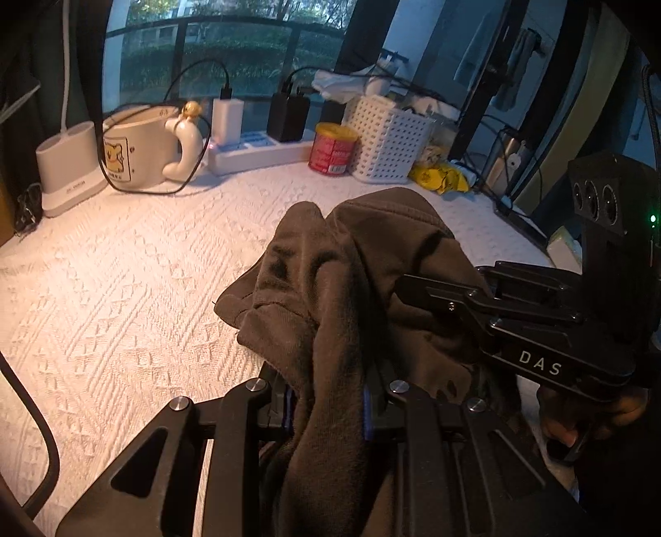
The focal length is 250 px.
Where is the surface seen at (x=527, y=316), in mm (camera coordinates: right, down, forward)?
(88, 19, 86)

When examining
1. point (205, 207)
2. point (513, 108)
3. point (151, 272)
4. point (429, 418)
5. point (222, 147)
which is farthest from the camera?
point (513, 108)

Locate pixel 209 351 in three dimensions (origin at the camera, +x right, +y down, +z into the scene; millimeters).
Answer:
(-72, 47, 136)

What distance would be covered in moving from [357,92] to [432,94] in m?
0.13

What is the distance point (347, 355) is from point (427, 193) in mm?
358

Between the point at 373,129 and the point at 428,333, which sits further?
the point at 373,129

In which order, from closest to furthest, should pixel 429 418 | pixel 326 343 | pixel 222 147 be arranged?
pixel 429 418 → pixel 326 343 → pixel 222 147

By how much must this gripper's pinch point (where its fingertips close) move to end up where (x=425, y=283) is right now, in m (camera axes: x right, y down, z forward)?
(0.053, -0.029, 0.001)

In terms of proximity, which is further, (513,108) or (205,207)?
(513,108)

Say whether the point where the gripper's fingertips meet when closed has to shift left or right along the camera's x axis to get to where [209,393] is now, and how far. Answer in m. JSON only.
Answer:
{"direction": "left", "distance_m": 0.066}

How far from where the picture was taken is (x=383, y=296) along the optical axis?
0.447ft

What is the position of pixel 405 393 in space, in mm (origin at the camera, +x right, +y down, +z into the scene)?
(25, 40, 74)

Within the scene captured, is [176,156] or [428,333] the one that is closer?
[428,333]

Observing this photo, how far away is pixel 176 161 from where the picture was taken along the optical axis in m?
0.23

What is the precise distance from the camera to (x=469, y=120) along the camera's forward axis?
483 millimetres

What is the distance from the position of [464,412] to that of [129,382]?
0.17 meters

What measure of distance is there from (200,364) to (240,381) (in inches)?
1.03

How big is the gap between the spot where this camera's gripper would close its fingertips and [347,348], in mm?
50

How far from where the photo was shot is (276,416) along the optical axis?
7.0 cm

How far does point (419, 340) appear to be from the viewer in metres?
0.13

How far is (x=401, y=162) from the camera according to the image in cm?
33.1

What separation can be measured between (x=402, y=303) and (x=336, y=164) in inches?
9.44

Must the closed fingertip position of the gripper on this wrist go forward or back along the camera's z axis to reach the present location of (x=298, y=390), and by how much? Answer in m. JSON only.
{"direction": "back", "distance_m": 0.053}

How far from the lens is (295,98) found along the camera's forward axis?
26.6 centimetres

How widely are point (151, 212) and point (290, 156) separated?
194 mm

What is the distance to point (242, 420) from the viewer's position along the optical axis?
0.06 meters

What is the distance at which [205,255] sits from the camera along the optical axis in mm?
183
